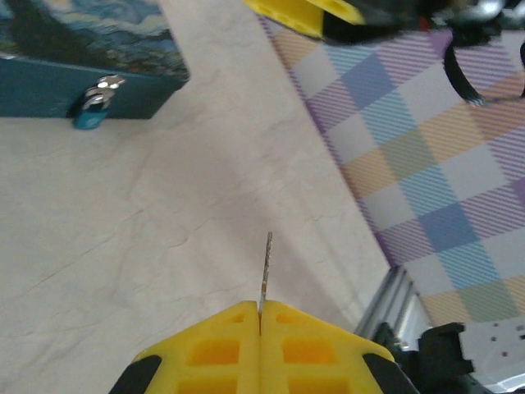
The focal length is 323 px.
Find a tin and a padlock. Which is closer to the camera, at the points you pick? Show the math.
Tin: at (74, 41), depth: about 24.3 cm
Padlock: at (92, 110), depth: about 28.5 cm
Compare the depths: 24.3 < 28.5
Answer: tin
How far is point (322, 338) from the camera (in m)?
0.071
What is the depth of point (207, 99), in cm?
46.0
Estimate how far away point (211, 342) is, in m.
0.072
